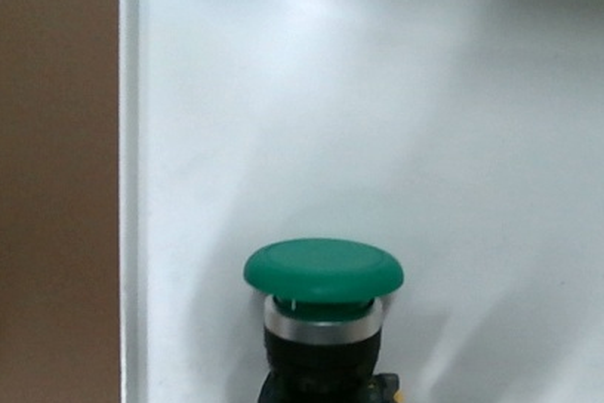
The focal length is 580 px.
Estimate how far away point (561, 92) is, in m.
0.160
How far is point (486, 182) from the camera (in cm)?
16.6
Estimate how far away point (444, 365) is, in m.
0.179
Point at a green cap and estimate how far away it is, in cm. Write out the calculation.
Location: (308, 270)
Edges: (245, 272), (401, 272)
Apparent size = 401 − 245 = 156 px
True size ≈ 4.3 cm
Distance = focal length × true size ÷ apparent size = 580 × 4.3 ÷ 156 = 16.0 cm
